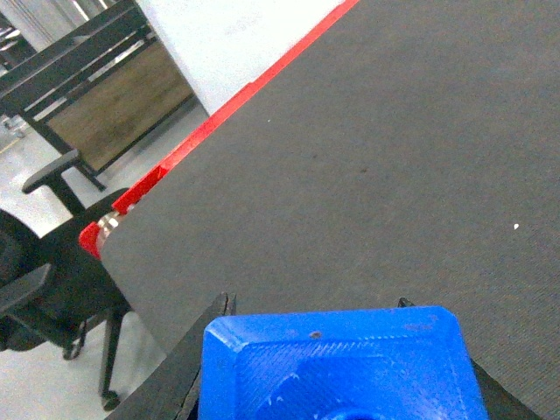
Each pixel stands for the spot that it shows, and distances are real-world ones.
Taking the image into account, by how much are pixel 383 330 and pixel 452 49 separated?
1.702ft

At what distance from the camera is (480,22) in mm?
484

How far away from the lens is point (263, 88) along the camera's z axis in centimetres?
60.4

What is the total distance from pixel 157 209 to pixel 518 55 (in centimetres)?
50.2

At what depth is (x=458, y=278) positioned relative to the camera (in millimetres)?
272

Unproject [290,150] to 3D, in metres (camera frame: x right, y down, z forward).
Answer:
(0.005, -0.088, 0.460)

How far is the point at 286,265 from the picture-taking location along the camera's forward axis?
0.342 meters

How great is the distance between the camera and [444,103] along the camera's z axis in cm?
40.5

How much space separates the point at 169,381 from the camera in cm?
6.4

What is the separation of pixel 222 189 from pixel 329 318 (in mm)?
415

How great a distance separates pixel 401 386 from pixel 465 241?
0.265 meters

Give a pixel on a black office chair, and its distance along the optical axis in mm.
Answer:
(44, 280), 817 mm

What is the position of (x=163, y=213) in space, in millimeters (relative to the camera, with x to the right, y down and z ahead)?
(-175, -5, 494)

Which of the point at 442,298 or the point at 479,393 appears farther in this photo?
the point at 442,298

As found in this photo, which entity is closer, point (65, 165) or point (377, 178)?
point (377, 178)

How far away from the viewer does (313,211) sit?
0.373 metres

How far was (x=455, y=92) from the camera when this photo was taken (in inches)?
16.12

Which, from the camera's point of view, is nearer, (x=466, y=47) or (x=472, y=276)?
(x=472, y=276)
